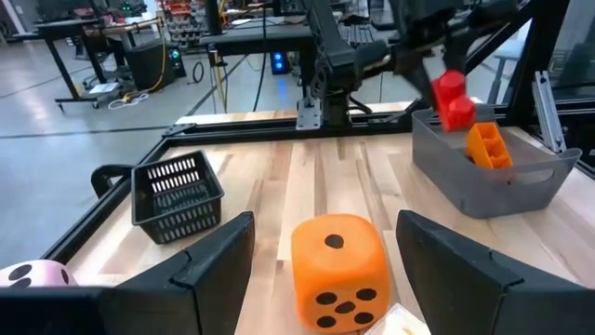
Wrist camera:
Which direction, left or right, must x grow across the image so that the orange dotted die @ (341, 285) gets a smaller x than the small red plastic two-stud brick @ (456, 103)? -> Right
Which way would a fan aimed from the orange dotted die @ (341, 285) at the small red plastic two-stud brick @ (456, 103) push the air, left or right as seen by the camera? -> Right
